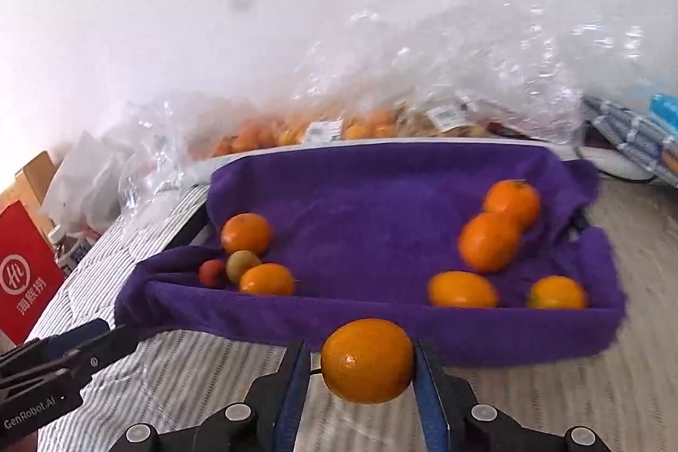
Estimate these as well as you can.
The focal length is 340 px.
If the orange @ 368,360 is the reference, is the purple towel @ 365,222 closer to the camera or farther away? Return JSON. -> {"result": "farther"}
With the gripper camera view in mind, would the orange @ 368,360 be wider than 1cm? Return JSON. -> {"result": true}
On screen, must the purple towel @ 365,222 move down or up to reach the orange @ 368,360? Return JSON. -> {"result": "down"}
